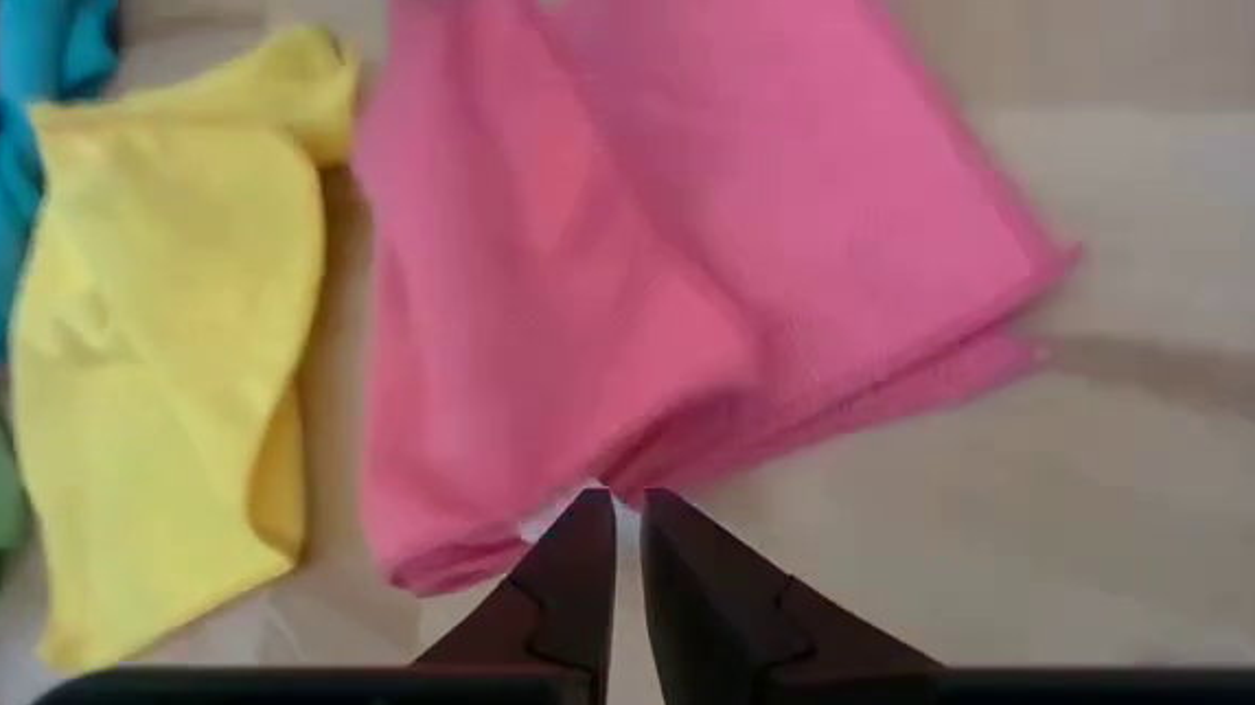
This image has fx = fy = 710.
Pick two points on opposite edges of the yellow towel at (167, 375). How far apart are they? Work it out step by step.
Physical size ≈ 24.1 cm
Edge pixels: (143, 644), (195, 80)
Size in pixels = √((195 − 143)² + (644 − 80)²) = 566 px
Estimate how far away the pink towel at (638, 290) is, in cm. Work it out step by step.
Physical size ≈ 16.2 cm
Edge pixels: (379, 294), (1043, 286)
Size in pixels = √((1043 − 379)² + (294 − 286)²) = 664 px
Distance from the camera = focal length × physical size / size in pixels = 710 × 16.2 / 664 = 17.3 cm
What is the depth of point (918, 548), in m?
0.155
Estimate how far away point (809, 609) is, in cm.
6.8
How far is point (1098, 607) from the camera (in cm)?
13.7
